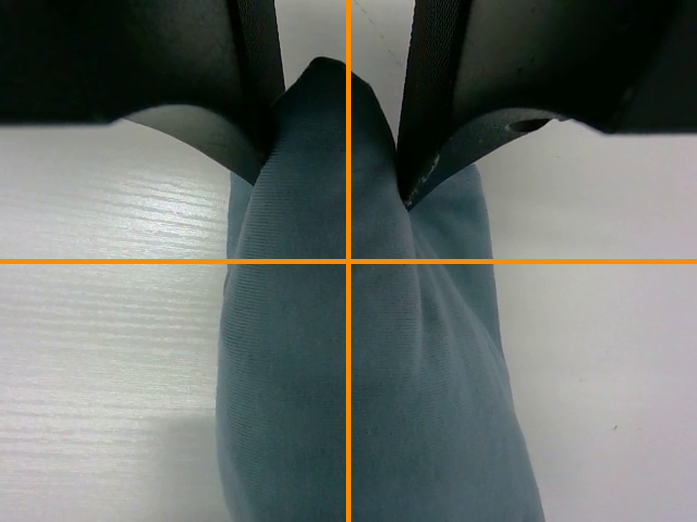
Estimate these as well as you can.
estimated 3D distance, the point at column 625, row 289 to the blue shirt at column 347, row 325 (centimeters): 16.0
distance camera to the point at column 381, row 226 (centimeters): 10.9
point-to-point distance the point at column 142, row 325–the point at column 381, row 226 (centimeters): 10.3
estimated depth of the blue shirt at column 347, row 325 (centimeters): 10.3
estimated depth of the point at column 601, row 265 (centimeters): 19.5
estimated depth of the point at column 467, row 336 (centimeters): 13.3
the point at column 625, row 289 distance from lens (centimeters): 19.6
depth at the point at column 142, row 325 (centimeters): 15.8
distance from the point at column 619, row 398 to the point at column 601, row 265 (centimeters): 6.0
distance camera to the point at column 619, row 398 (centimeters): 19.0
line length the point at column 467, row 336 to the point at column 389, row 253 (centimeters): 4.4
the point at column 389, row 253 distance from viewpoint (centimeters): 10.9
